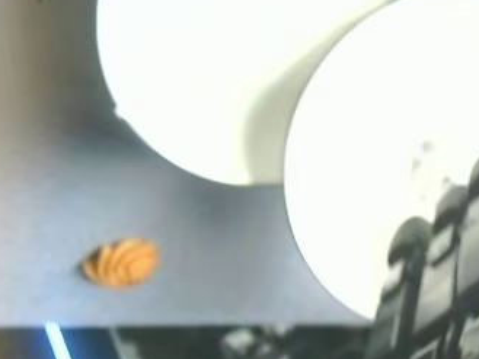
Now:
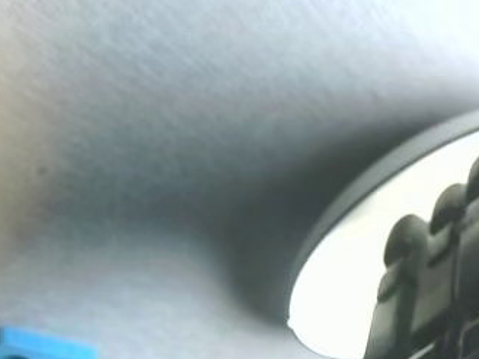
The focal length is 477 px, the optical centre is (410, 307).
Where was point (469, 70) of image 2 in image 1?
out of view
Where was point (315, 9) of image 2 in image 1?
out of view
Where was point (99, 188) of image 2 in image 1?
out of view
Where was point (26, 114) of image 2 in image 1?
out of view
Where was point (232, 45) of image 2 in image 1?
out of view
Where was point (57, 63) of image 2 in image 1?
out of view
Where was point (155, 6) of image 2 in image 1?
out of view
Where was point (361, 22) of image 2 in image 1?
out of view
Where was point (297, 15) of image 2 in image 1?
out of view
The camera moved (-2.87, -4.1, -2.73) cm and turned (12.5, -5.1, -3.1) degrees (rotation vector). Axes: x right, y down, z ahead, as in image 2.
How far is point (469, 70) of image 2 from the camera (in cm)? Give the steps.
Same point in image 1: out of view, so can't triangulate
Depth by eye ≈ 18.7 cm
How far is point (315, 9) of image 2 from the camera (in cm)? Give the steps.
Same point in image 1: out of view, so can't triangulate
Depth by eye ≈ 14.0 cm
